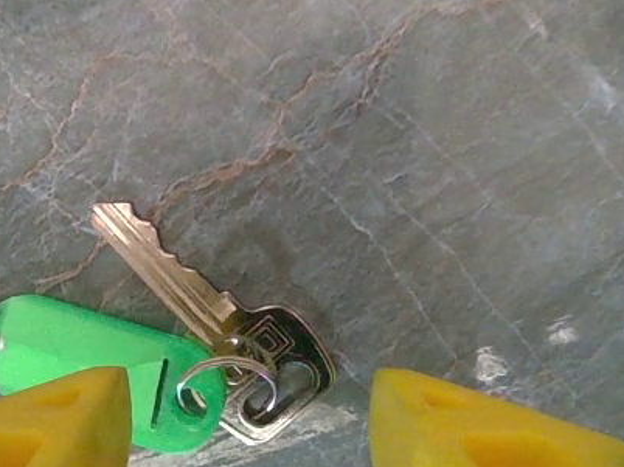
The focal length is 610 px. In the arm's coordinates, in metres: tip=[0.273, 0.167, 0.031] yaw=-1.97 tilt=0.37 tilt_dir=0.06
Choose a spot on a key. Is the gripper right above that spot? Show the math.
Key: at (197, 297)
Spot straight below the gripper: (265, 357)
Offset right in the image: about -0.012 m
Offset up in the image: about 0.010 m
Image right, in the arm's axes = (cos(yaw), sin(yaw)) = (cos(-1.97), sin(-1.97)) = (-0.389, -0.921)
Image up, in the arm's axes = (-sin(yaw), cos(yaw)) = (0.921, -0.389)
Move = offset right * image right + offset up * image up = -0.012 * (-0.389, -0.921) + 0.010 * (0.921, -0.389) = (0.014, 0.007) m
New position = tip + move = (0.273, 0.167) + (0.014, 0.007) = (0.287, 0.174) m
Length of the move = sqrt(0.014^2 + 0.007^2) = 0.016 m
Lined up (within 0.02 m)? 0.016 < 0.02, so yes
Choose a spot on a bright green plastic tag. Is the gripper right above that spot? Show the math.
Bright green plastic tag: at (73, 356)
Spot straight below the gripper: (265, 357)
Offset right in the image: about -0.034 m
Offset up in the image: about 0.000 m
Image right, in the arm's axes = (cos(yaw), sin(yaw)) = (cos(-1.97), sin(-1.97)) = (-0.389, -0.921)
Image up, in the arm's axes = (-sin(yaw), cos(yaw)) = (0.921, -0.389)
Move = offset right * image right + offset up * image up = -0.034 * (-0.389, -0.921) + 0.000 * (0.921, -0.389) = (0.013, 0.031) m
New position = tip + move = (0.273, 0.167) + (0.013, 0.031) = (0.286, 0.198) m
Length of the move = sqrt(0.013^2 + 0.031^2) = 0.034 m
Lined up (within 0.02 m)? 0.034 >= 0.02, so no
